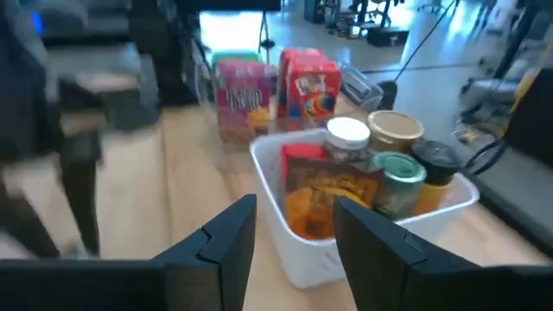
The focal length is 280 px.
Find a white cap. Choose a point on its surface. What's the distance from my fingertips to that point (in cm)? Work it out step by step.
Where the fingertips would meet: at (301, 205), depth ≈ 10.9 cm
White cap: at (348, 133), depth ≈ 28.8 cm
Ahead = object depth - fingertip depth = 28.8 - 10.9 = 17.9 cm
Right of the fingertips ≈ 6.6 cm
Down from the fingertips ≈ -4.3 cm
Straight-line distance = √(ahead² + right² + down²) = √(17.9² + 6.6² + (-4.3)²) = 19.6 cm
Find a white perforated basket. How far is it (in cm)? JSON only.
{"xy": [309, 258], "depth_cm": 22.5}
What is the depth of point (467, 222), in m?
0.347
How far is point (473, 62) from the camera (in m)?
3.619
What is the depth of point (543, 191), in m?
1.673
